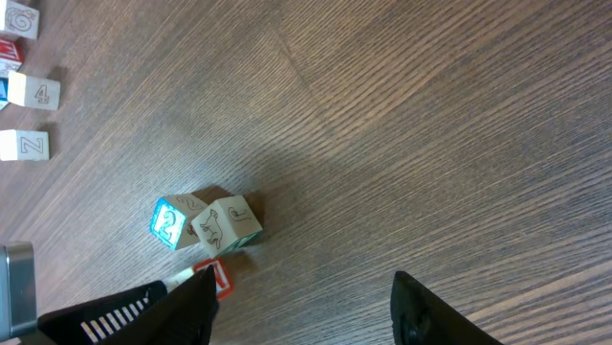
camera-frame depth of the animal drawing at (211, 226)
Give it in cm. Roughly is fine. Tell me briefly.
About 20 cm.
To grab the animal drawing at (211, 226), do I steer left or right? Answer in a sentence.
The answer is left.
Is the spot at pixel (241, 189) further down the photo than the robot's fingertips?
No.
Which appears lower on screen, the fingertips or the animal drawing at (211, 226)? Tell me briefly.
In the picture, the fingertips appear lower than the animal drawing at (211, 226).
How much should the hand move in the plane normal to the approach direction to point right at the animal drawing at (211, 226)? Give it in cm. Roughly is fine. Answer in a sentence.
Move the gripper 6 cm to the left and 5 cm down.
